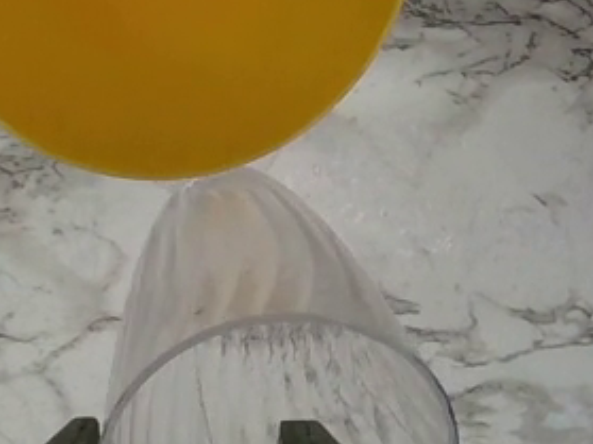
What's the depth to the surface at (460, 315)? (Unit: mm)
356
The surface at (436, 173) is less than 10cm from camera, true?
No.
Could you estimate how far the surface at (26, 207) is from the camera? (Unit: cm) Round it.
31
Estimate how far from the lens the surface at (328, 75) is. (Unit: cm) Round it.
15
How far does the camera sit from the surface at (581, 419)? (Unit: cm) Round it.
38
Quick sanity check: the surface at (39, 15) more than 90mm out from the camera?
Yes.
